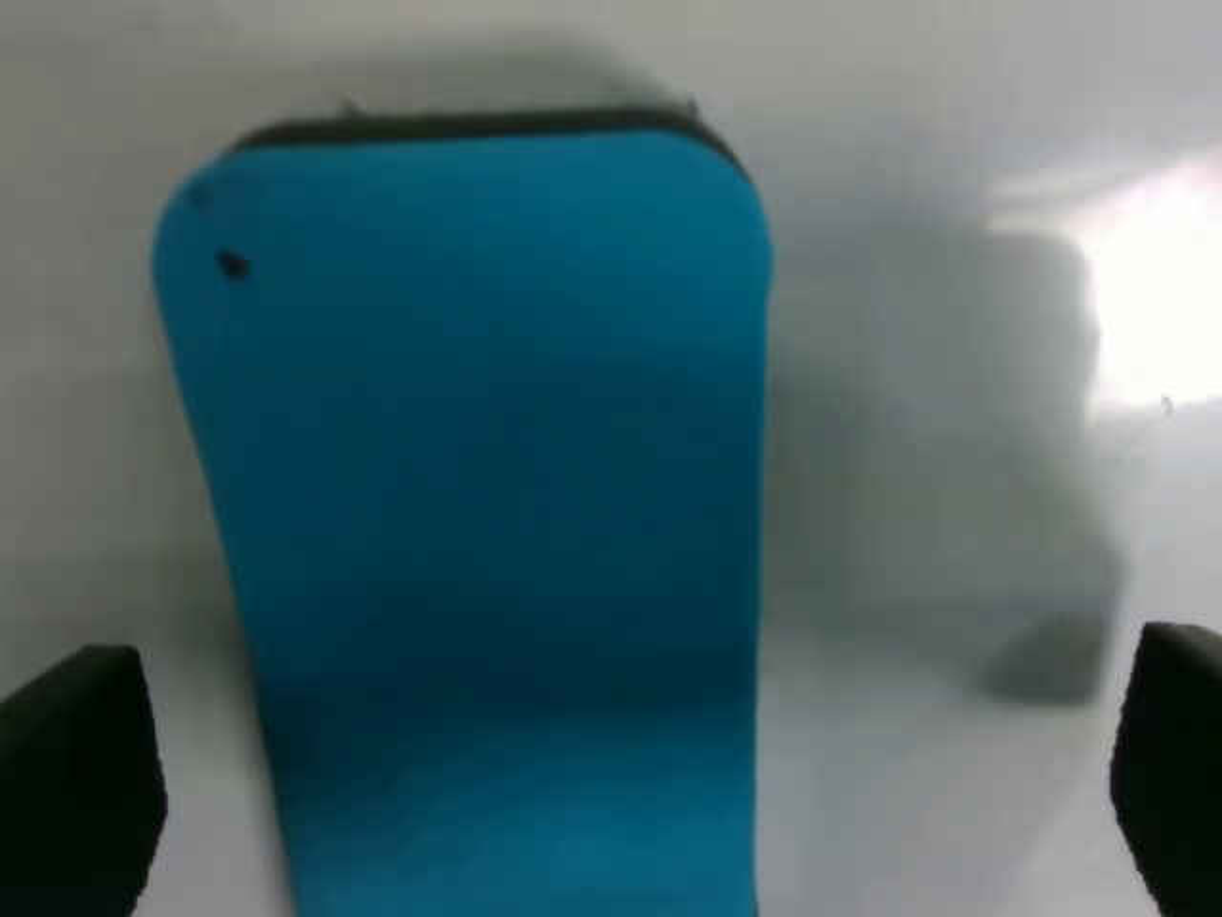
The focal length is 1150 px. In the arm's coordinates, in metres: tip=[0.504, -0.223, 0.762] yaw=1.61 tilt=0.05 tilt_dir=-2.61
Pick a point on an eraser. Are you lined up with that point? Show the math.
Eraser: pixel (476, 537)
Spot straight below the gripper: (651, 759)
Error right in the image ≈ -0.017 m
Error up in the image ≈ 0.026 m
Image right, in the arm's axes = (cos(yaw), sin(yaw)) = (cos(1.61), sin(1.61)) = (-0.039, 0.999)
Image up, in the arm's axes = (-sin(yaw), cos(yaw)) = (-0.999, -0.039)
Move = error right * image right + error up * image up = -0.017 * (-0.039, 0.999) + 0.026 * (-0.999, -0.039) = (-0.025, -0.018) m
New position = tip + move = (0.504, -0.223) + (-0.025, -0.018) = (0.479, -0.241) m
Length of the move = sqrt((-0.025)^2 + (-0.018)^2) = 0.031 m
Lined up (within 0.02 m)? 0.031 >= 0.02, so no
